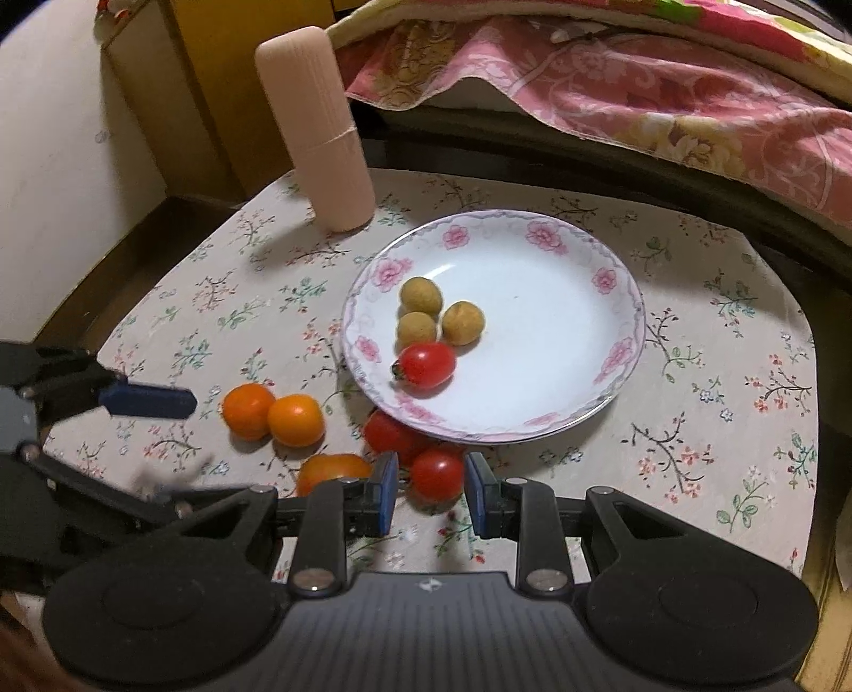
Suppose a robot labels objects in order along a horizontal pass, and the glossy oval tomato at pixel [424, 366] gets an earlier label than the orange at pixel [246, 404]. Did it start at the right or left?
right

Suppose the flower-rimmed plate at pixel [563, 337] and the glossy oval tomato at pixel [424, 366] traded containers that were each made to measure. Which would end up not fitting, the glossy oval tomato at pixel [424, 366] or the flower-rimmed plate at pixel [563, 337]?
the flower-rimmed plate

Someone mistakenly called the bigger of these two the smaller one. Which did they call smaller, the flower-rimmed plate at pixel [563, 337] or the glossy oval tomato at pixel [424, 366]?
the flower-rimmed plate

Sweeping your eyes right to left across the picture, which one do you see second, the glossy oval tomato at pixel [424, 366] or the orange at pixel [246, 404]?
the orange

